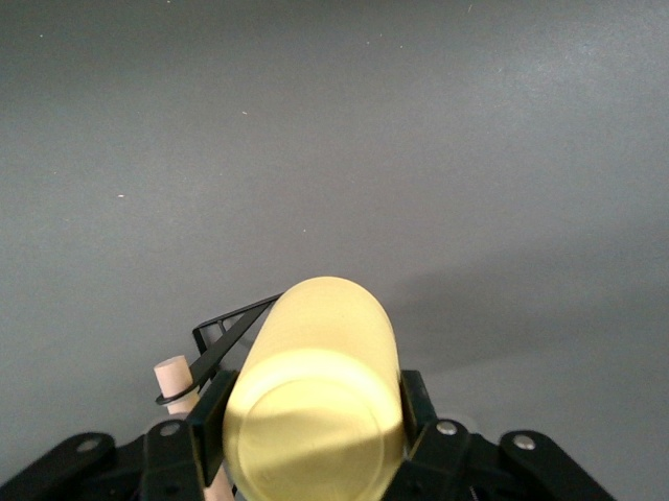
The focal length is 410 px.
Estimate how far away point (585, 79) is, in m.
0.328
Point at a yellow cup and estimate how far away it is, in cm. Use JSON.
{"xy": [312, 423], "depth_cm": 12.6}
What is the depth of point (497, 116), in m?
0.333
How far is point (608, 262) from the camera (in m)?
0.341
